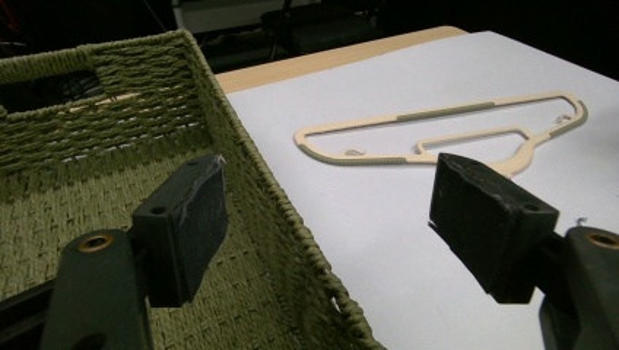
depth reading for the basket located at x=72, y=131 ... 12.6 in.
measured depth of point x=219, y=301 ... 9.3 in.
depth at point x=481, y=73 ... 20.4 in.
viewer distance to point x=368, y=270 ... 10.5 in.
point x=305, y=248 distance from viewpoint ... 5.6 in.
